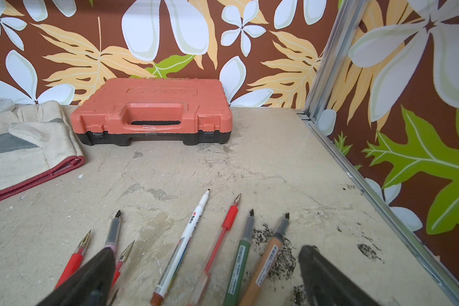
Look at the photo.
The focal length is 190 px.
[request] Is the brown cap @ (157, 299) to the gripper's left or to its right?
[reply] left
[request] After a 100 mm push forward along its pointing axis, is the end effector still shy of the red pen @ (75, 261)?
[reply] no
[request] Work out how much the end effector should move sideways and vertically to point at the red pen @ (75, 261). Report lengths in mm. Positive means left and up.
[reply] [+127, -80]
